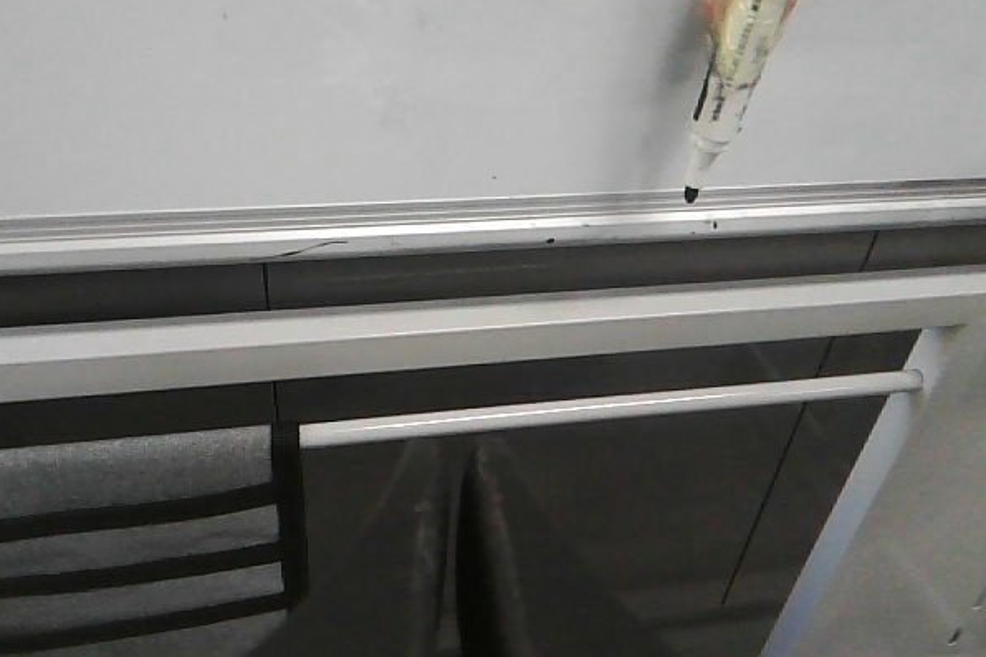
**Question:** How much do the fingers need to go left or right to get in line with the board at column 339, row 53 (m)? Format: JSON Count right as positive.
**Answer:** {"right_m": -0.033}

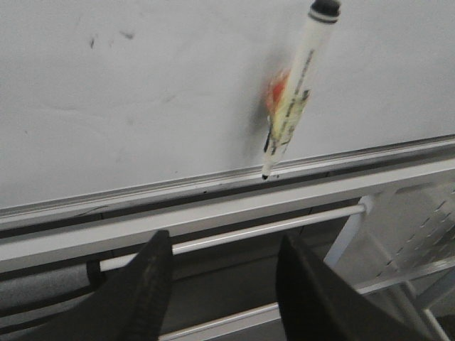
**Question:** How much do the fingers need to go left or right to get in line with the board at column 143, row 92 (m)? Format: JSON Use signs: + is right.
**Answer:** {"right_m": -0.048}

